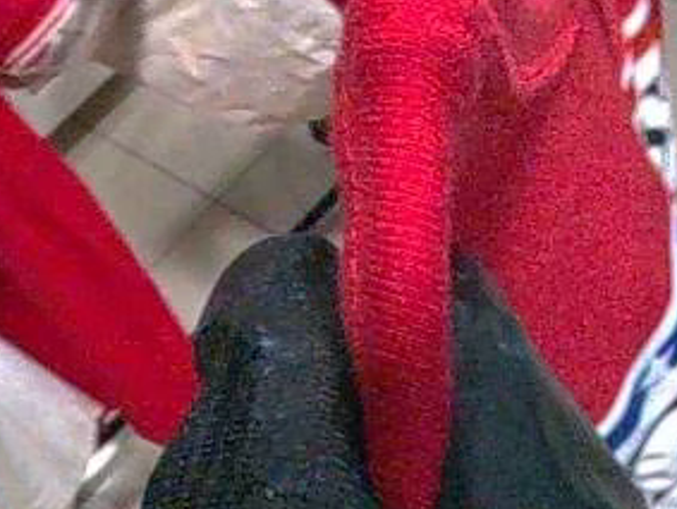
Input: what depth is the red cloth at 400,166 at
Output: 2.6 inches.
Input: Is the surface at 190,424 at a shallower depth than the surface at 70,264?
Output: Yes.
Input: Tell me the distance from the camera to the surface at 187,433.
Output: 2.7 inches.
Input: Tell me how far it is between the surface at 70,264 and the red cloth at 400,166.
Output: 27.1 inches.
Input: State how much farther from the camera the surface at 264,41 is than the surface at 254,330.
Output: 26.8 inches.
